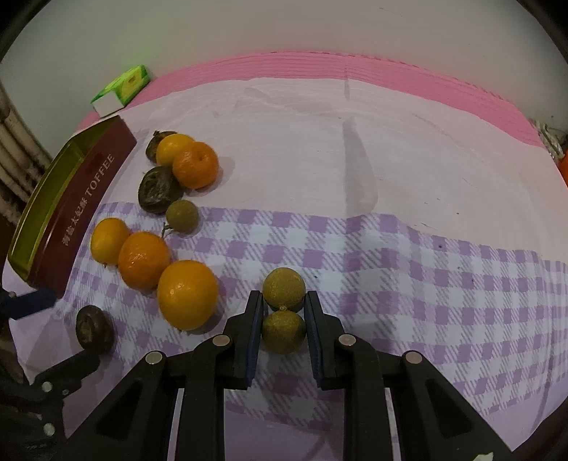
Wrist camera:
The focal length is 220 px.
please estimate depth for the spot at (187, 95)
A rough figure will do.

~29 centimeters

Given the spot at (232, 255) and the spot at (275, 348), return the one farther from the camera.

The spot at (232, 255)

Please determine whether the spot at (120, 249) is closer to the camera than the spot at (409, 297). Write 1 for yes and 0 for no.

0

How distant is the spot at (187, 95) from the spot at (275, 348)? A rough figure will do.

~37 centimeters

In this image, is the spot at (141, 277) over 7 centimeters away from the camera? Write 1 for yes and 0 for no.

1

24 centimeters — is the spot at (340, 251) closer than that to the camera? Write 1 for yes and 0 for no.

1

